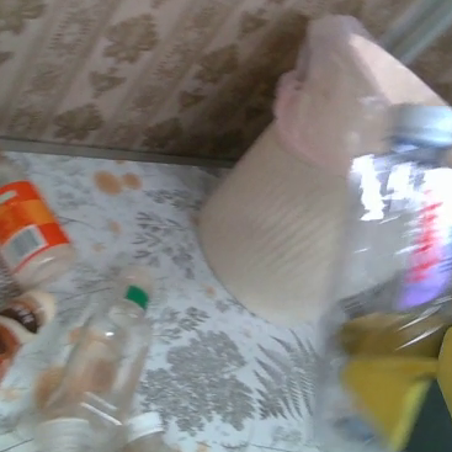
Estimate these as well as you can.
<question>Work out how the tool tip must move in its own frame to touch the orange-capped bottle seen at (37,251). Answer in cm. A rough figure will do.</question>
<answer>Move the gripper 13 cm to the left, 16 cm down and 27 cm forward.</answer>
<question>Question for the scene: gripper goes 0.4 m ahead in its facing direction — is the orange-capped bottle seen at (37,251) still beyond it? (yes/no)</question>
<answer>no</answer>
